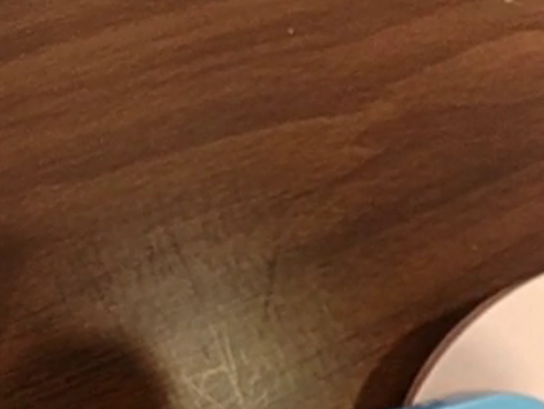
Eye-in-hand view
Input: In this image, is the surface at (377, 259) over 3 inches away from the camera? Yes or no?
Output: yes
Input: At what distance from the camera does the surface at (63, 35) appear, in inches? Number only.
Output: 6.0
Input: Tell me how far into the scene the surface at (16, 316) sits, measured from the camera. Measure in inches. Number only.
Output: 5.1
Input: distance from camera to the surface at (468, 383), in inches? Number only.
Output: 4.5
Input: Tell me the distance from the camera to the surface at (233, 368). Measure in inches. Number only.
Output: 5.3
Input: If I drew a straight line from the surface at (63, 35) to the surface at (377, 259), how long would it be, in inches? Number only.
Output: 3.7
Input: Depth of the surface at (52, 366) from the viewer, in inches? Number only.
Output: 5.0
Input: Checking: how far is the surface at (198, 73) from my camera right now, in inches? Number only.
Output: 6.1
